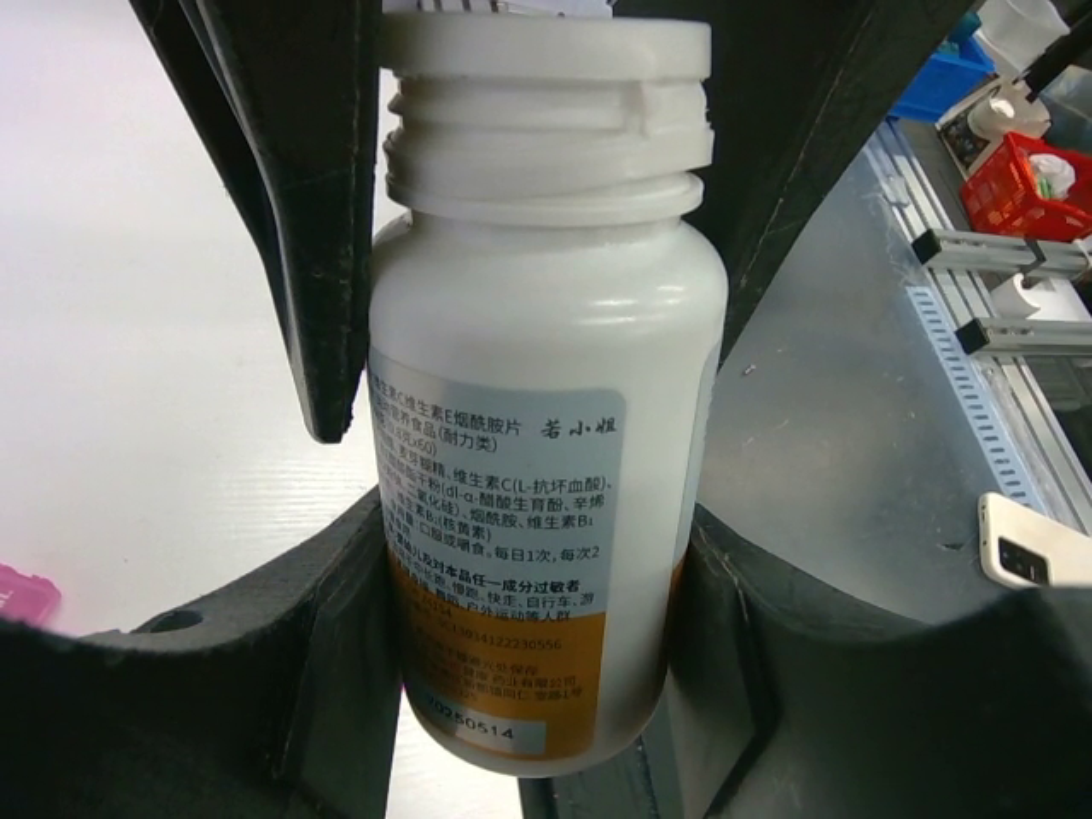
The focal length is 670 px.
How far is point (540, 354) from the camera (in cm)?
7.4
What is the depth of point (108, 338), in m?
0.404
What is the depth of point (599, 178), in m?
0.070
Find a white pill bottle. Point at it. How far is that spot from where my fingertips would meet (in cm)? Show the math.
Where the fingertips would meet: pixel (532, 495), depth ≈ 14.9 cm
White pill bottle: pixel (548, 297), depth ≈ 7.2 cm
Ahead = object depth - fingertip depth = 7.2 - 14.9 = -7.7 cm
Right of the fingertips ≈ 0.3 cm
Down from the fingertips ≈ -3.1 cm
Total distance = √(ahead² + right² + down²) = √((-7.7)² + 0.3² + (-3.1)²) = 8.3 cm
